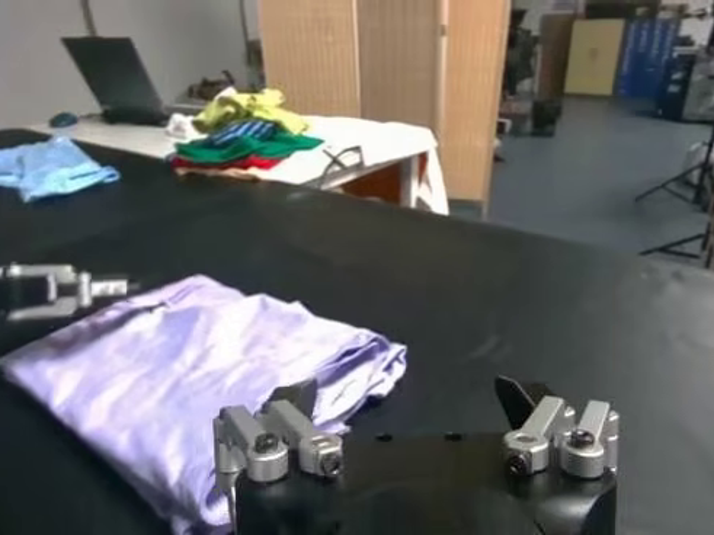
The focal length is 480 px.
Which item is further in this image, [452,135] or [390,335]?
[452,135]

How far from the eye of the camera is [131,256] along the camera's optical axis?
25.32 inches

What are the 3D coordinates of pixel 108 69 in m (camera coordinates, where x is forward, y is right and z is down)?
(1.467, -0.738, -0.590)

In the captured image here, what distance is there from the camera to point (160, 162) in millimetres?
1116

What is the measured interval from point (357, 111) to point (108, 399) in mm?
2410

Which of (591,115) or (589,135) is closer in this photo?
(589,135)

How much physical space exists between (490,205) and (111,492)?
9.719 ft

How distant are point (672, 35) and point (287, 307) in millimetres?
7779

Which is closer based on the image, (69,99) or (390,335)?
(390,335)

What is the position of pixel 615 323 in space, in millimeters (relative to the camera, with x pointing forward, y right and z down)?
(437, 245, 53)

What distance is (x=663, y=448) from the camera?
1.009 feet

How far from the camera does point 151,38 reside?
355.8 cm

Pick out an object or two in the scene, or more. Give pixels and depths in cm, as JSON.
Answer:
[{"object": "shirt", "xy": [195, 364], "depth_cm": 36.1}]

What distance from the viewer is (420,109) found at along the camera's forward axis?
2294mm

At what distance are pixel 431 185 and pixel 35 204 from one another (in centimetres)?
93.4

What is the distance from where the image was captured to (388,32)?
2256 millimetres

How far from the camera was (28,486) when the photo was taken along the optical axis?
0.32m

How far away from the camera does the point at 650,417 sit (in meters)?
0.33
